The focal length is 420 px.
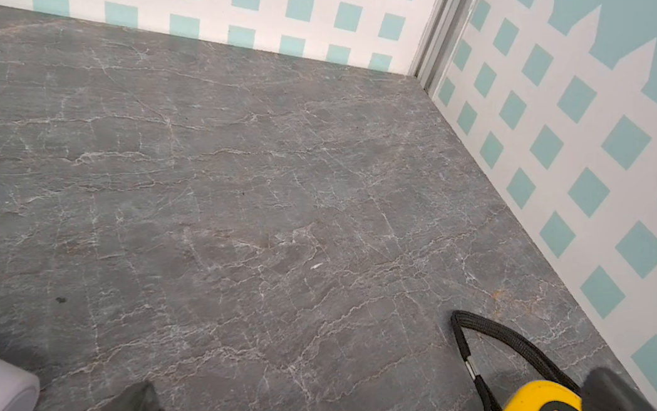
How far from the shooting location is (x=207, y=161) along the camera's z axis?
12.30 inches

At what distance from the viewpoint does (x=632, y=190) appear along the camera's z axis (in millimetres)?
305

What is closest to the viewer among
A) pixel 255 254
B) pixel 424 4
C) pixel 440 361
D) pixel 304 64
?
pixel 440 361

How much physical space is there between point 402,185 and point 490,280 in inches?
4.03

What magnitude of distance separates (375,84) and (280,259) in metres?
0.289

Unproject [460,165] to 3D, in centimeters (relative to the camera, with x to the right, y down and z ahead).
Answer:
(13.2, -3.8, 40.6)

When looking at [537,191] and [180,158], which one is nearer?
[180,158]

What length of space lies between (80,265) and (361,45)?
40.8cm

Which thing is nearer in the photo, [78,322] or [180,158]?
[78,322]

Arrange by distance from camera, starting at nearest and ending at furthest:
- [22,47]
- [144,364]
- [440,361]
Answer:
[144,364], [440,361], [22,47]

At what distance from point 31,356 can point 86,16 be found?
368 mm

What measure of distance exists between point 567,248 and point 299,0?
1.226 feet

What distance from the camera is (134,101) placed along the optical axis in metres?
0.338

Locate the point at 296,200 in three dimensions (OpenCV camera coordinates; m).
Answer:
(-0.022, -0.004, 0.306)

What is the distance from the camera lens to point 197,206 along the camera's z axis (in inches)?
10.94

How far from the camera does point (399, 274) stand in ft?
0.923

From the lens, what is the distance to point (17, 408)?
16.6 cm

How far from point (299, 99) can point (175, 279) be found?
0.736 ft

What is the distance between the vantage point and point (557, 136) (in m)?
0.371

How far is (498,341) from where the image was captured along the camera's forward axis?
0.262 m

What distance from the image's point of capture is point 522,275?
313mm

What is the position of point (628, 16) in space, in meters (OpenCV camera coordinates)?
(0.237, -0.139, 0.305)

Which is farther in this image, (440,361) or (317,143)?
(317,143)
